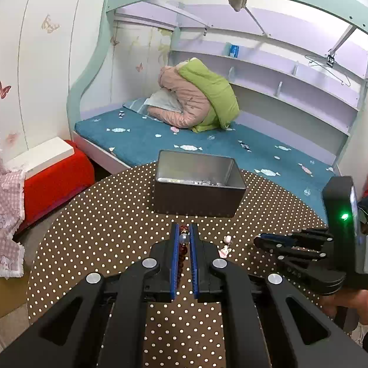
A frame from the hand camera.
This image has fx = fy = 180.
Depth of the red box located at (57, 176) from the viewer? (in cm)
92.2 cm
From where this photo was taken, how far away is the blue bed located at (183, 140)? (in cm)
116.9 cm
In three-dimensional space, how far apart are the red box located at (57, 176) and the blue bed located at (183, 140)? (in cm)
86.2 cm
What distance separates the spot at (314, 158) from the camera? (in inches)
52.6 in
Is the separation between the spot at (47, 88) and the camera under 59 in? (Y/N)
Y
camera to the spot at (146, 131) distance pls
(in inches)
47.1 in
